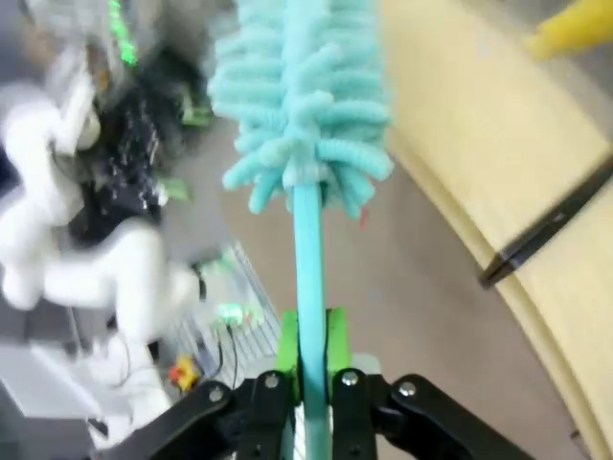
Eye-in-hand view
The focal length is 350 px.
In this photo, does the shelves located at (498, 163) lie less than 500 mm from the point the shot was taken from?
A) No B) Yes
B
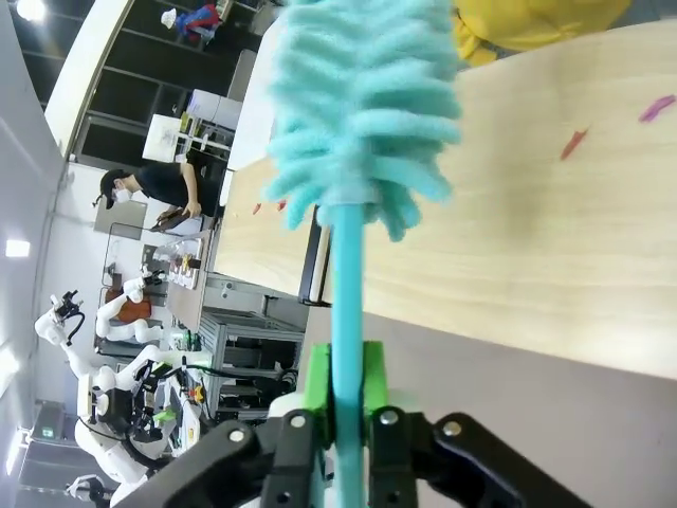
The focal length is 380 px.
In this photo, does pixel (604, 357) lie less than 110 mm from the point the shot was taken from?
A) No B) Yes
A
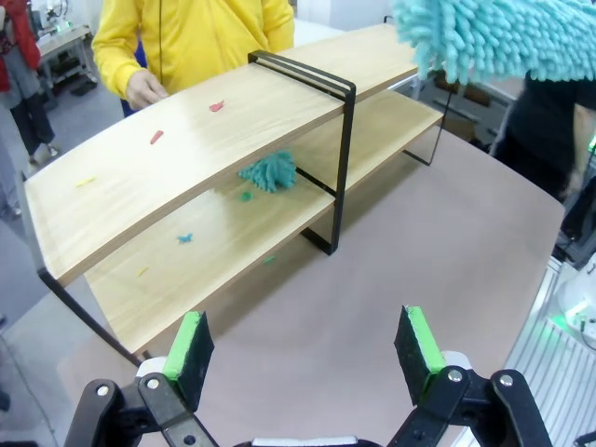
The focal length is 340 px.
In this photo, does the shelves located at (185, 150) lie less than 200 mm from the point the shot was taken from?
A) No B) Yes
A
